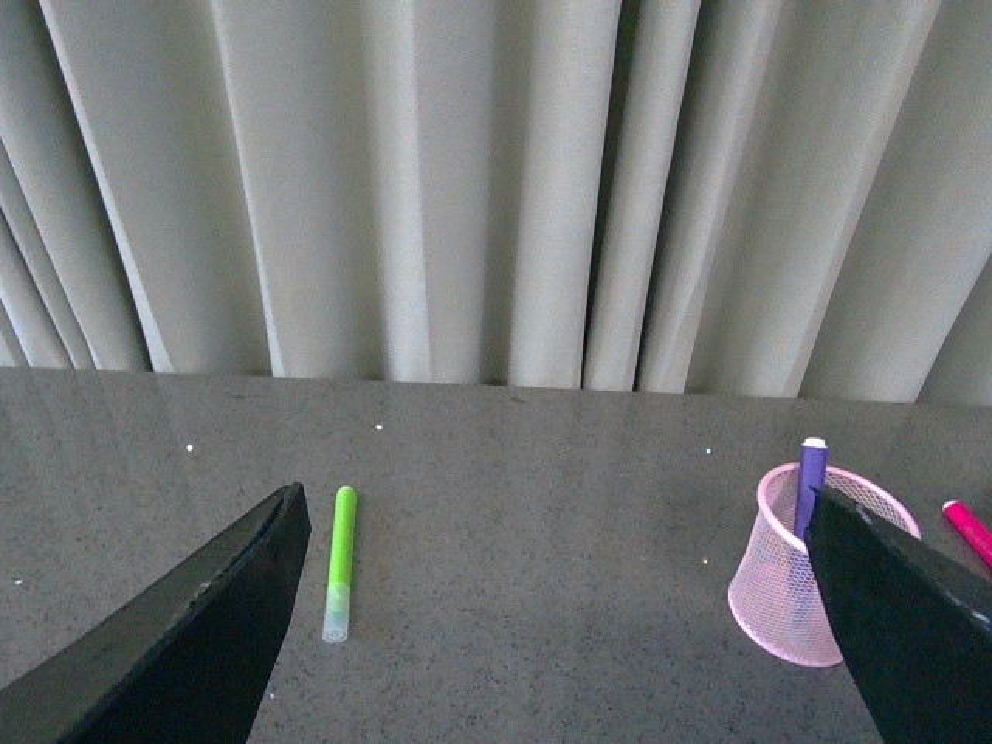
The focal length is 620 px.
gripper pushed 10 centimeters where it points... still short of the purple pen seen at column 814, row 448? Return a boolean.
True
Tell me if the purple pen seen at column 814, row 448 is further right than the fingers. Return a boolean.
True
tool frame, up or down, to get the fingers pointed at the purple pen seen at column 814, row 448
Down
